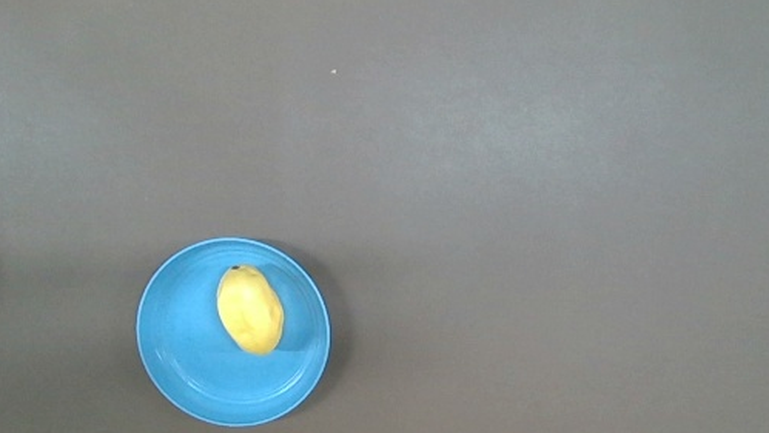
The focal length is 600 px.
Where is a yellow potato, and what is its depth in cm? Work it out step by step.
Location: (251, 312)
Edges: (229, 269), (271, 351)
Size in the image = √((271 - 229)² + (351 - 269)²) = 92 px
Actual size ≈ 8.9 cm
Depth = focal length · actual size / size in the image = 600 · 8.9 / 92 = 58.0 cm
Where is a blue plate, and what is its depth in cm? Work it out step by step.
Location: (221, 384)
Edges: (164, 263), (301, 401)
Size in the image = √((301 - 164)² + (401 - 263)²) = 194 px
Actual size ≈ 19.7 cm
Depth = focal length · actual size / size in the image = 600 · 19.7 / 194 = 60.9 cm
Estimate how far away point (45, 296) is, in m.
0.63
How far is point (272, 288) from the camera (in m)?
0.58
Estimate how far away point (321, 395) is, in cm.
64.0
